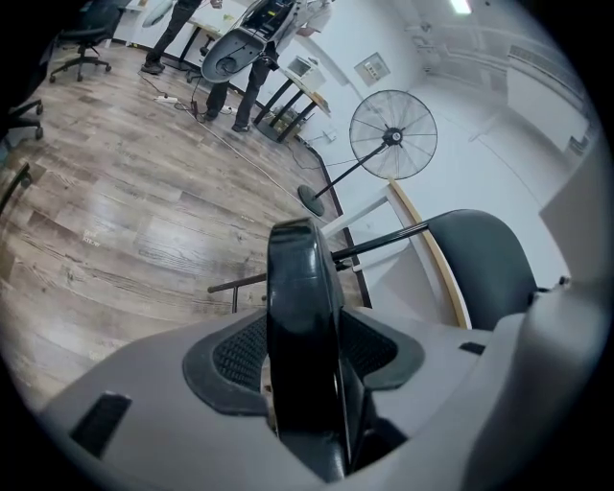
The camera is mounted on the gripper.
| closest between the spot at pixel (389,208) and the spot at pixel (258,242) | spot at pixel (258,242) |
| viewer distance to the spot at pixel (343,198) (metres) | 2.18 |
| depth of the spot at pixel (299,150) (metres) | 2.34 |
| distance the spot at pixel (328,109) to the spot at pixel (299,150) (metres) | 0.91 |
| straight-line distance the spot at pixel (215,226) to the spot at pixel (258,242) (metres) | 0.26 |
